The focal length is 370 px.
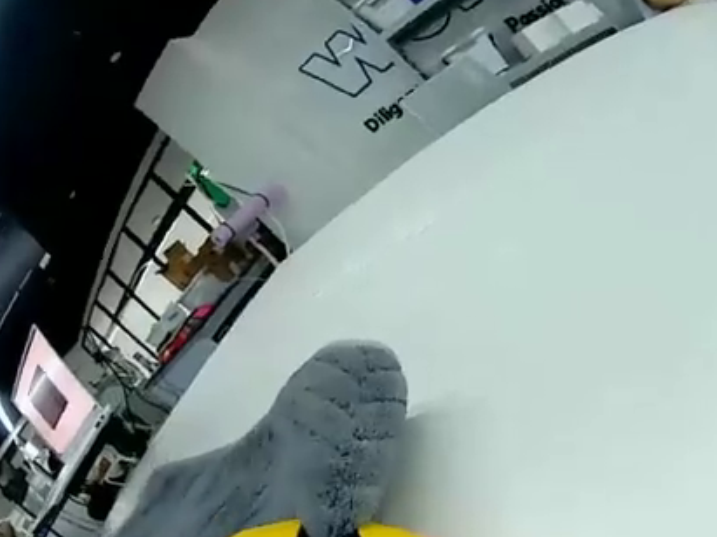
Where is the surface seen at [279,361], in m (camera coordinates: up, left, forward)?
(-0.095, 0.081, 0.362)

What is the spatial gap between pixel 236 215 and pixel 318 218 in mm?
619

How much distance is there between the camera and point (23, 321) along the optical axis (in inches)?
20.30

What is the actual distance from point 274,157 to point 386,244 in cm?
234.3

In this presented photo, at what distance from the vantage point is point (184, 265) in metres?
2.569

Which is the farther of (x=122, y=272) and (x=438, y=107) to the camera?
(x=122, y=272)

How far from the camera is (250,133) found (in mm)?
2471

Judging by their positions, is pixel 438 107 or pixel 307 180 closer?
pixel 438 107

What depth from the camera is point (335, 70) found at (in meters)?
2.147

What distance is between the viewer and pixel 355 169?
8.079ft

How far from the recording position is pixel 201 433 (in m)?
0.374

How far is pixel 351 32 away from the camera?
6.545 feet

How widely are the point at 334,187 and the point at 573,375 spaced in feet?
8.289

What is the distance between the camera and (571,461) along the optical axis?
92 millimetres

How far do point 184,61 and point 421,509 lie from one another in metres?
3.019

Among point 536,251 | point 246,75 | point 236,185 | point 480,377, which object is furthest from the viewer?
point 236,185

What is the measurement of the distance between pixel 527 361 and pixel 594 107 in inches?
12.34

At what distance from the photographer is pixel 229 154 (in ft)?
8.468

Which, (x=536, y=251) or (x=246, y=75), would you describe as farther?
(x=246, y=75)

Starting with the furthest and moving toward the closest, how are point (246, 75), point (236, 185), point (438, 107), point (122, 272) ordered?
point (122, 272), point (236, 185), point (246, 75), point (438, 107)

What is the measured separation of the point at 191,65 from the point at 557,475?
2.993 metres

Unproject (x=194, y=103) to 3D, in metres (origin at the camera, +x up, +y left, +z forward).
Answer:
(1.315, 1.183, 2.405)

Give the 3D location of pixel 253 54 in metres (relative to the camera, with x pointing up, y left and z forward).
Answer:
(1.521, 0.665, 2.170)
